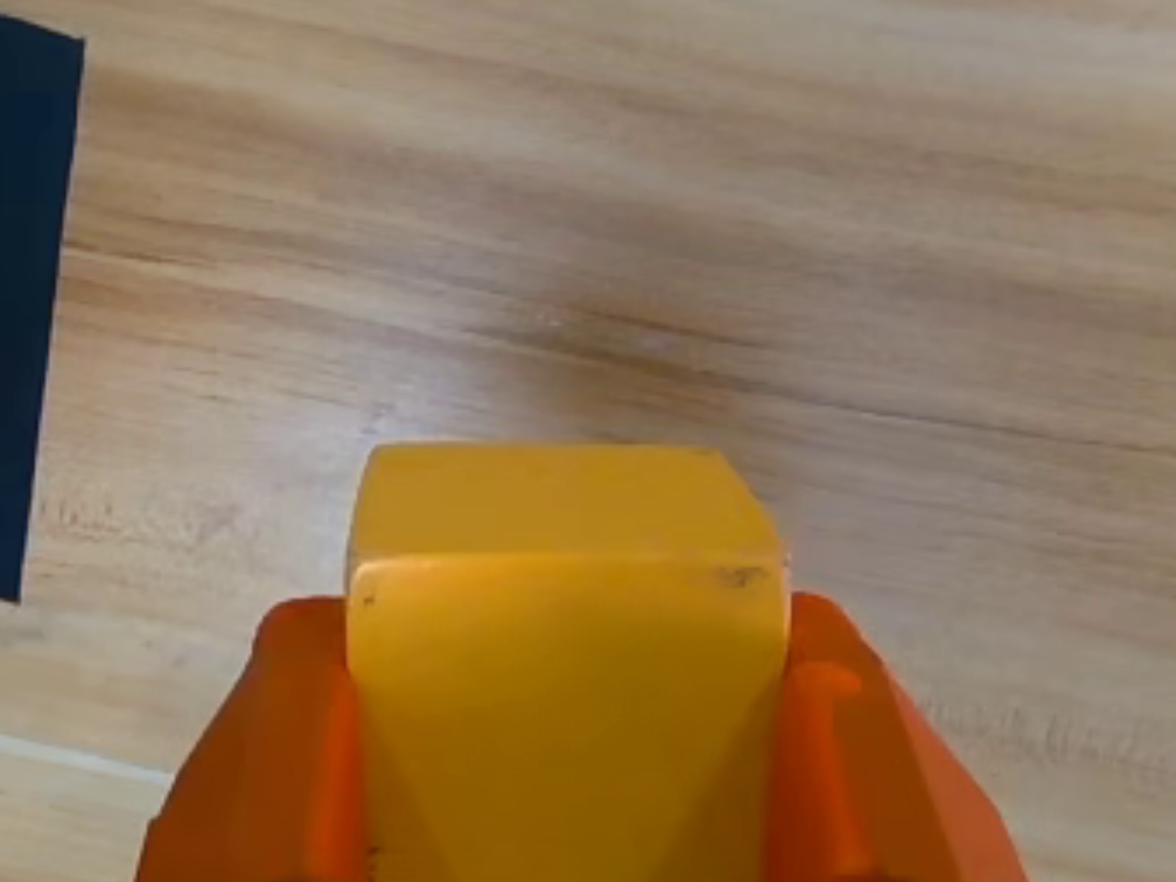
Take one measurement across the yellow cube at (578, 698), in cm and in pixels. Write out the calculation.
True size ≈ 3.9 cm
Edge pixels: (358, 698), (775, 698)
Apparent size = 775 − 358 = 417 px
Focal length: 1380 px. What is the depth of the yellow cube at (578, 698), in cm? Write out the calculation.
Depth = focal length × true size ÷ apparent size = 1380 × 3.9 ÷ 417 = 12.9 cm
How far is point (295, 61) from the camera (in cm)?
22.9
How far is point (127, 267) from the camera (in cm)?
24.1
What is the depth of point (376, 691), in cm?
13.0
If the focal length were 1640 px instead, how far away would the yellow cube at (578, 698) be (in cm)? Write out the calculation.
Depth = focal length × true size ÷ apparent size = 1640 × 3.9 ÷ 417 = 15.3 cm
